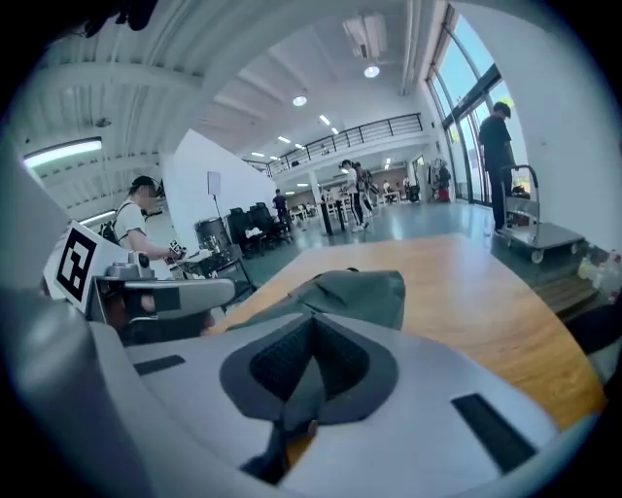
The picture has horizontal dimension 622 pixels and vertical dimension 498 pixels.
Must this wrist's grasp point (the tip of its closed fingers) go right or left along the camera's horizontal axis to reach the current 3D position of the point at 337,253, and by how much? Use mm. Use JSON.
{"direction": "right", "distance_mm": 146}

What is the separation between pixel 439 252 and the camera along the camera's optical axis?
527 mm

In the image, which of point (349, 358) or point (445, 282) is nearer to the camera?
point (349, 358)

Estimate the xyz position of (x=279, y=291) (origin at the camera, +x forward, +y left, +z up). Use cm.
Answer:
(59.1, 14.5, -20.3)

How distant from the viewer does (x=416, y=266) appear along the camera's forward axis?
0.498 meters

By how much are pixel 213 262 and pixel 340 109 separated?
6.052 metres

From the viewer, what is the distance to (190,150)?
7.463 ft

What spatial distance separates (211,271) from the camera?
1.262 meters

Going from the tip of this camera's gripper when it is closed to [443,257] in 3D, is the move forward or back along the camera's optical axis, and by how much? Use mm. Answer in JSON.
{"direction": "forward", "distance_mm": 378}

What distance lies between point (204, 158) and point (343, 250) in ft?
12.376

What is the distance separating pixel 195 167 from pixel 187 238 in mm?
1542

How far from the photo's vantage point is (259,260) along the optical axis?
2.685 m

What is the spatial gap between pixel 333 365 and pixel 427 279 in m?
0.488

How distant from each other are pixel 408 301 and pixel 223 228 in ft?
10.720

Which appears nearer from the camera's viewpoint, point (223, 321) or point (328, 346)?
point (328, 346)

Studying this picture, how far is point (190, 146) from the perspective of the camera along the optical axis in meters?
2.266

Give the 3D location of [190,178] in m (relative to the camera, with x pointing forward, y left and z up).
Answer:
(2.312, 2.486, 1.308)

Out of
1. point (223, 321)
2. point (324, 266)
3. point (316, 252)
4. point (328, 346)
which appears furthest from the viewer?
point (316, 252)

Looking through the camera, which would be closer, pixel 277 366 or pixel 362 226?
pixel 277 366

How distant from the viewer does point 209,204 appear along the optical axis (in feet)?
8.881

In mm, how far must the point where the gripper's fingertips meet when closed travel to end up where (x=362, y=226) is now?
3222

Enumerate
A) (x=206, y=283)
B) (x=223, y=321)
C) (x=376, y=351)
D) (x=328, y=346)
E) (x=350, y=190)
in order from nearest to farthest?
1. (x=376, y=351)
2. (x=328, y=346)
3. (x=206, y=283)
4. (x=223, y=321)
5. (x=350, y=190)

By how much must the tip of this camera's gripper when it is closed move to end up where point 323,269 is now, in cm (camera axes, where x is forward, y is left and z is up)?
(58.1, -5.1, -7.4)

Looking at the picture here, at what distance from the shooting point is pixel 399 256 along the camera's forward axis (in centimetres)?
60.8

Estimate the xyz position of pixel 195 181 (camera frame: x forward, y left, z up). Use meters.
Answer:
(2.424, 2.444, 1.278)

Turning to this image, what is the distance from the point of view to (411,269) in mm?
485

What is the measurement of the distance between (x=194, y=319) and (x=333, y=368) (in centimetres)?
13.4
